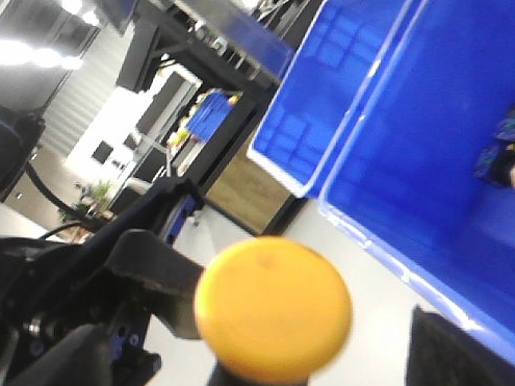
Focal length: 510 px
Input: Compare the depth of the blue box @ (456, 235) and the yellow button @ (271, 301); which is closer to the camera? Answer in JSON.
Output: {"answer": "yellow button"}
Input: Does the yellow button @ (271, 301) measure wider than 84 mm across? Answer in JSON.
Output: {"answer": false}
